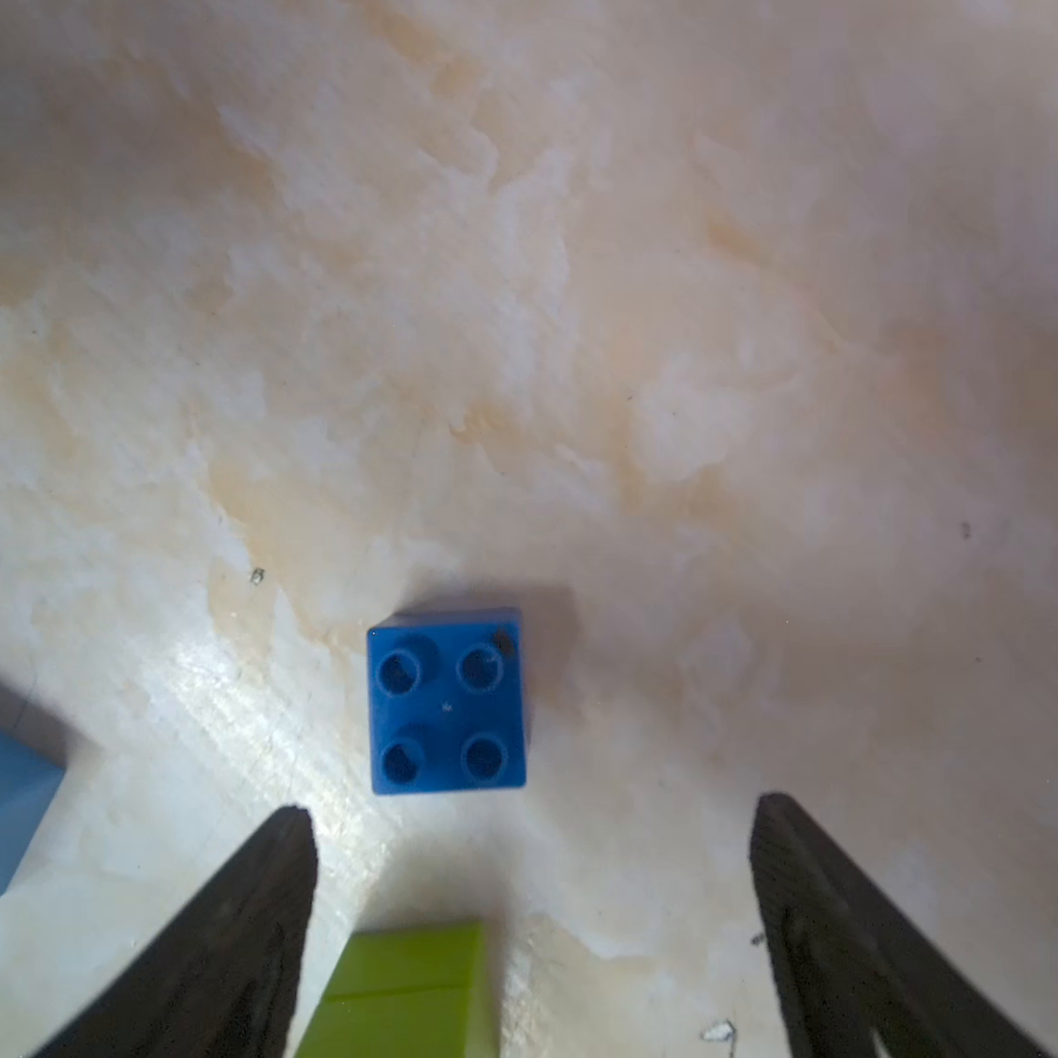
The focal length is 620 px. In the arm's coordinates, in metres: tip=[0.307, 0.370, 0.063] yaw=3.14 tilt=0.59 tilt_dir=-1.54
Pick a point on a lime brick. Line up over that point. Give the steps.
Lime brick: at (407, 985)
Spot straight below the gripper: (540, 748)
Offset right in the image ≈ -0.027 m
Offset up in the image ≈ -0.039 m
Image right, in the arm's axes = (cos(yaw), sin(yaw)) = (cos(3.14), sin(3.14)) = (-1.000, 0.002)
Image up, in the arm's axes = (-sin(yaw), cos(yaw)) = (-0.002, -1.000)
Move = offset right × image right + offset up × image up = -0.027 × (-1.000, 0.002) + (-0.039) × (-0.002, -1.000) = (0.027, 0.039) m
Target = tip + move = (0.307, 0.370) + (0.027, 0.039) = (0.334, 0.409) m
Length of the move = √(0.027² + 0.039²) = 0.047 m
Already lined up (within 0.02 m)? 0.047 ≥ 0.02, so no
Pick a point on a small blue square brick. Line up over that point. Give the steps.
Small blue square brick: at (447, 703)
Spot straight below the gripper: (540, 748)
Offset right in the image ≈ -0.019 m
Offset up in the image ≈ 0.013 m
Image right, in the arm's axes = (cos(yaw), sin(yaw)) = (cos(3.14), sin(3.14)) = (-1.000, 0.002)
Image up, in the arm's axes = (-sin(yaw), cos(yaw)) = (-0.002, -1.000)
Move = offset right × image right + offset up × image up = -0.019 × (-1.000, 0.002) + 0.013 × (-0.002, -1.000) = (0.019, -0.013) m
Target = tip + move = (0.307, 0.370) + (0.019, -0.013) = (0.326, 0.357) m
Length of the move = √(0.019² + (-0.013)²) = 0.023 m
Already lined up (within 0.02 m)? 0.023 ≥ 0.02, so no
